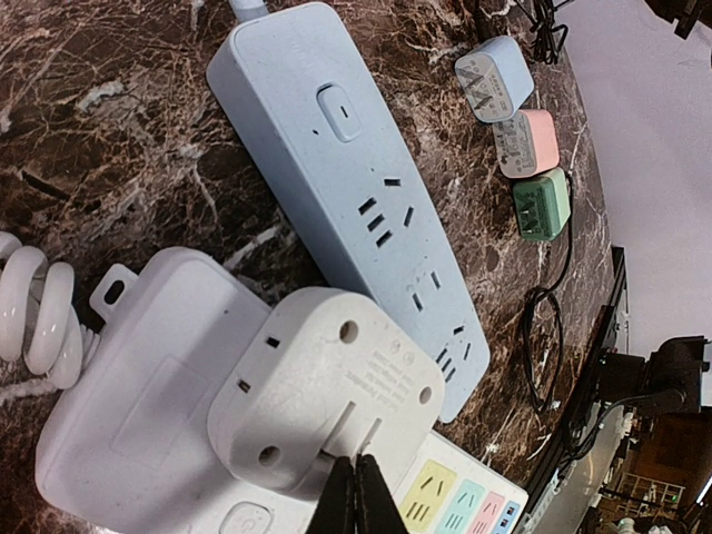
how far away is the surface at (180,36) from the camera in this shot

0.10 m

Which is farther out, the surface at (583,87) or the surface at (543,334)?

the surface at (583,87)

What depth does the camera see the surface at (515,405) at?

0.26 m

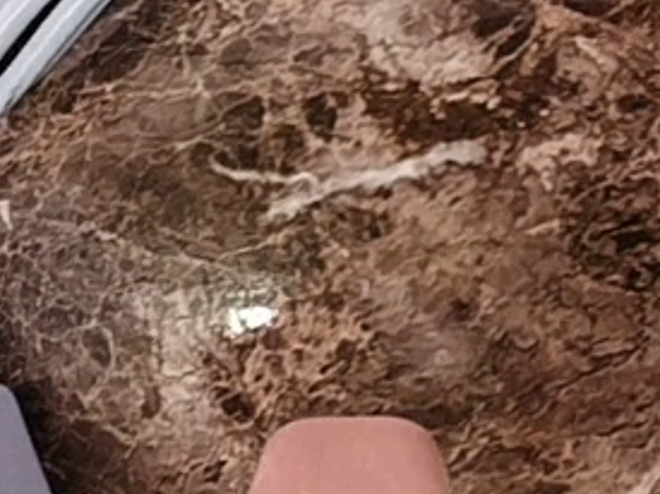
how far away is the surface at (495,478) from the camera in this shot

0.15 m

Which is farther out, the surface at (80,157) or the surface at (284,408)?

the surface at (80,157)

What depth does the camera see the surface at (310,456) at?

0.10 m

